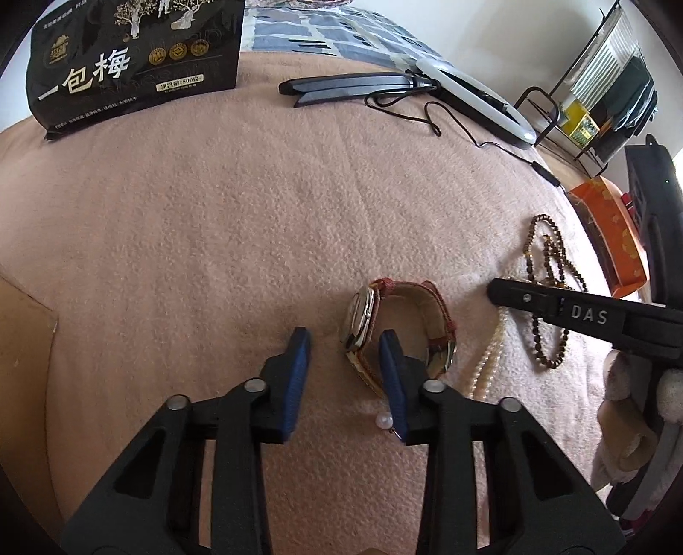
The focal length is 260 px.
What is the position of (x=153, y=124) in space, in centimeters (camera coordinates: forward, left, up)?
(15.1, 15.8, 12.2)

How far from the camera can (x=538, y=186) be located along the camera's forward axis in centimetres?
27.6

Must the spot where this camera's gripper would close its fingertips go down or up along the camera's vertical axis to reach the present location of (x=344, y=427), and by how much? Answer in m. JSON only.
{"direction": "down", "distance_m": 0.037}

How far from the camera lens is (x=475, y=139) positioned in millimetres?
267

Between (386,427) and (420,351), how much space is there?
0.044 meters

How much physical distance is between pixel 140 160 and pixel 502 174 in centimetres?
34.6

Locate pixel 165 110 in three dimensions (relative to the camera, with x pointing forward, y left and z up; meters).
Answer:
(0.161, 0.156, 0.141)

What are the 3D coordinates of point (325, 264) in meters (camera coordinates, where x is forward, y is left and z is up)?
(0.138, 0.009, 0.003)

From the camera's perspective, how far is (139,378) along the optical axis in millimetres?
87

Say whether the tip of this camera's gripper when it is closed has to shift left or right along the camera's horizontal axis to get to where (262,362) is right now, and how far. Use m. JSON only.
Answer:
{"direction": "left", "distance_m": 0.035}

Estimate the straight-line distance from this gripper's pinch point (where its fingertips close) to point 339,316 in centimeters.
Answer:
1.2

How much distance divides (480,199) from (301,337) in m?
0.196

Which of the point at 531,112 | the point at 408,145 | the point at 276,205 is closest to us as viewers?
the point at 276,205

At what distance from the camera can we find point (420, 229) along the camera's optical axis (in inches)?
6.61

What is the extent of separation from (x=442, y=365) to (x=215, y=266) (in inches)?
4.83

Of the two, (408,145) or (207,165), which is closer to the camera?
(207,165)

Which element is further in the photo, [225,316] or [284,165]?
[284,165]

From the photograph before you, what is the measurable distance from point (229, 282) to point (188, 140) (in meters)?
0.121

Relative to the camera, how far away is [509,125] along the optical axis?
28.0cm

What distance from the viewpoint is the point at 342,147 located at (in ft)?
0.608

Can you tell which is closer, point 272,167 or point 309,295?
point 309,295

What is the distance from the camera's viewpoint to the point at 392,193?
0.577 feet

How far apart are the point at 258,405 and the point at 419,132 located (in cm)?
26.2

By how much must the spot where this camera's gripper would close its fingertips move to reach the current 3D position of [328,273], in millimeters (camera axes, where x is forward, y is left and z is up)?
(6, 7, 33)

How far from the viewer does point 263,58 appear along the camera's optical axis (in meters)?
0.228

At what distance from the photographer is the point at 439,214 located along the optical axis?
0.592 feet

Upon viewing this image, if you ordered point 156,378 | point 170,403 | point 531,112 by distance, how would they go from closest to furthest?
point 170,403, point 156,378, point 531,112
